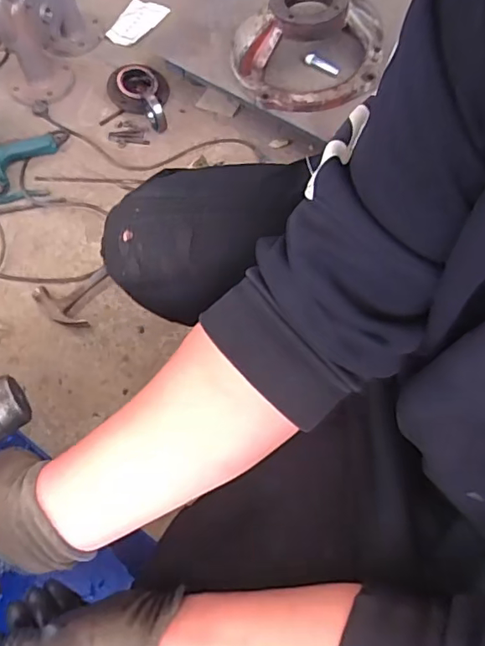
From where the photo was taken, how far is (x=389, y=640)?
1.316 feet

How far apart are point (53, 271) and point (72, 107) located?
48.1 centimetres

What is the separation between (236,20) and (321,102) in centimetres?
34.4

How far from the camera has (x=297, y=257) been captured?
324mm

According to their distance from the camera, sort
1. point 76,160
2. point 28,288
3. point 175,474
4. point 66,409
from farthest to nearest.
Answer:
point 76,160
point 28,288
point 66,409
point 175,474

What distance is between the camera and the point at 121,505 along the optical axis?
1.266 ft

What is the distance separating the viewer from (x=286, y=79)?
114.5cm

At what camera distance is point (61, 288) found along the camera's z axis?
3.417 feet

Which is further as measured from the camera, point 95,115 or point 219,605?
point 95,115

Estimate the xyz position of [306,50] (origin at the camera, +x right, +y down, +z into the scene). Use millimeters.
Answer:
(143, -607, 1127)

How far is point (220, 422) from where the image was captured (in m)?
0.37

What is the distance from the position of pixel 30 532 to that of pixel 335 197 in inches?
12.57

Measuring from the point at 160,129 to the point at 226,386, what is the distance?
1.00 meters

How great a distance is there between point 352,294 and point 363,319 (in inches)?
0.69

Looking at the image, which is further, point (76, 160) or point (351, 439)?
point (76, 160)

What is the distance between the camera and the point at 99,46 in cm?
135.9

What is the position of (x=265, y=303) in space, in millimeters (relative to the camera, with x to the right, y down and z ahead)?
(16, -15, 374)

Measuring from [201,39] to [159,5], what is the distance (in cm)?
32.6

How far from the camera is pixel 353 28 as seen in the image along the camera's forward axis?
3.609 feet

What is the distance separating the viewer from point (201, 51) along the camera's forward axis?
119.0 cm

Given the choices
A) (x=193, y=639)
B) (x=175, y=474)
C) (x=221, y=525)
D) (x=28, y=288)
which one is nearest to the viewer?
(x=175, y=474)

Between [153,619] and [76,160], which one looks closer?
[153,619]

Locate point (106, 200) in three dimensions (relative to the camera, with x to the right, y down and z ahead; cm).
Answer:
(-30.6, -27.6, 113.5)
